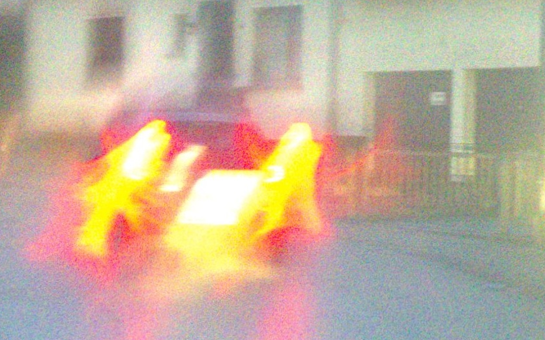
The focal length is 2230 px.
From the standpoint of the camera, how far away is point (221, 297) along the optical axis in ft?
64.9

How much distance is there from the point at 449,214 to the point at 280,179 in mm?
9604

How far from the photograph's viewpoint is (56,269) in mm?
19767

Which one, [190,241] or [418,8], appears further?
[418,8]

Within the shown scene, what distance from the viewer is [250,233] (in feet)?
65.1

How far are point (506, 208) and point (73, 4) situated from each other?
51.7 ft

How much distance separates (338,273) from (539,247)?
3.87m

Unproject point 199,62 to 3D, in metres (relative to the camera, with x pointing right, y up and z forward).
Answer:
(-1.27, 1.88, 39.26)

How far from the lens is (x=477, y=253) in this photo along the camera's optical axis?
70.8 ft

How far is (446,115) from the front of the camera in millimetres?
33472

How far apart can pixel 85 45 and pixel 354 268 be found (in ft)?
75.7

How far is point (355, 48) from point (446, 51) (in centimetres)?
208

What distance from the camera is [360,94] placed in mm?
35278

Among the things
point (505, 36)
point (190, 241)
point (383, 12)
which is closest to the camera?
point (190, 241)

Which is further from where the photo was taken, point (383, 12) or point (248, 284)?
point (383, 12)

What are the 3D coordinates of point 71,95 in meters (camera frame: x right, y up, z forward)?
(-3.87, 1.43, 43.30)

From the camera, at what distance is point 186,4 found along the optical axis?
39.6m

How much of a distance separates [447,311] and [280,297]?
3270 millimetres

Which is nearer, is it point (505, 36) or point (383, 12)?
point (505, 36)

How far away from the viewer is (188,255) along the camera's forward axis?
19.7 m

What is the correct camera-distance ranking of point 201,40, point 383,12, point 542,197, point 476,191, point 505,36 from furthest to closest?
point 201,40 → point 383,12 → point 505,36 → point 476,191 → point 542,197

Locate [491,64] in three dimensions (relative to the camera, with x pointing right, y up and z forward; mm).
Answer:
(3211, 1535, 32731)

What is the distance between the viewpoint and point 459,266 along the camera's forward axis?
68.6 feet
